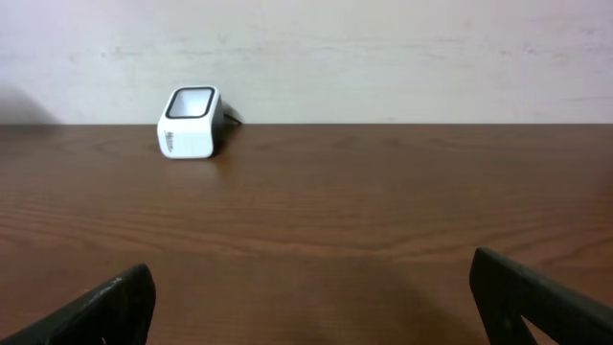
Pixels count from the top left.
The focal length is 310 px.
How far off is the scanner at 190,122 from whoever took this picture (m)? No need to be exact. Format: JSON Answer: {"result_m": 0.48}
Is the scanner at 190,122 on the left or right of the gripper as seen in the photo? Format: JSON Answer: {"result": "left"}
